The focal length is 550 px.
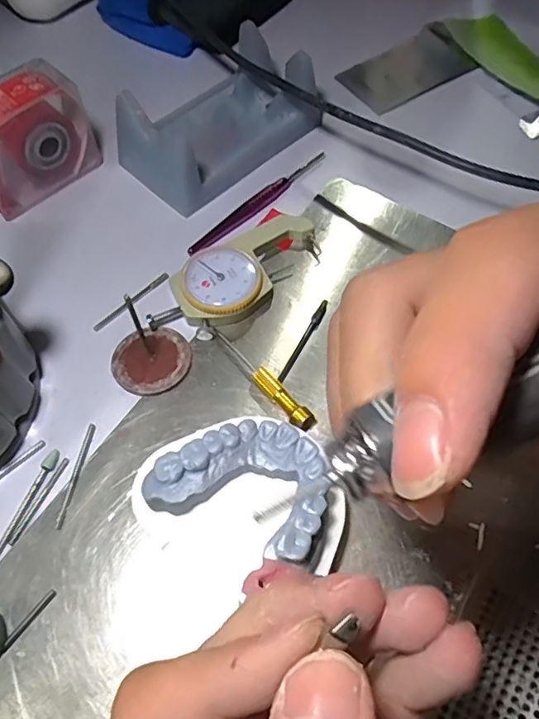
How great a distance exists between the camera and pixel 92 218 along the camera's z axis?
290mm

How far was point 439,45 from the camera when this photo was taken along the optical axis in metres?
0.366

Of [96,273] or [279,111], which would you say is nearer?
[96,273]

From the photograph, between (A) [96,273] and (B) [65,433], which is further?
(A) [96,273]

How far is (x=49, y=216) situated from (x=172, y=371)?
0.385 ft

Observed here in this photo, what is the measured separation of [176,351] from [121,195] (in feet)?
0.348

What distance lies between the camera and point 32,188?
0.308m

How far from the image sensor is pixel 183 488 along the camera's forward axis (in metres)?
0.195

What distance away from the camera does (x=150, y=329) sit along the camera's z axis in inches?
10.02

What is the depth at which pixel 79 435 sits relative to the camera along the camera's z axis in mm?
232

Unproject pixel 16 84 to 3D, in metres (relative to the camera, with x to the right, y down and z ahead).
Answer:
(-0.122, -0.132, 0.266)

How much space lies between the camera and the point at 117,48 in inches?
15.52

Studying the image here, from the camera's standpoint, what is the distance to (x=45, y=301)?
10.40 inches

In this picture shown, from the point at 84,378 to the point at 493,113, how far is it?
0.928 ft

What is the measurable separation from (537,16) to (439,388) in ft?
1.366

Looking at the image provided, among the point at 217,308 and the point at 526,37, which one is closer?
the point at 217,308

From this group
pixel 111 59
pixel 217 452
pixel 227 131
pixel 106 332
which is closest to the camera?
pixel 217 452

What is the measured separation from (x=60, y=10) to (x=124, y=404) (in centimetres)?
29.4

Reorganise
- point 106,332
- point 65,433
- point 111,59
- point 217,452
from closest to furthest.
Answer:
1. point 217,452
2. point 65,433
3. point 106,332
4. point 111,59

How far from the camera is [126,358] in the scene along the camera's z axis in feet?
0.815

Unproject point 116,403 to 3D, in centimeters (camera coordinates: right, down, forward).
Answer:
(-6.6, 1.9, 23.9)

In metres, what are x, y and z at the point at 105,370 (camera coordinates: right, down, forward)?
(-0.073, 0.005, 0.246)

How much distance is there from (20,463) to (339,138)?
242 millimetres
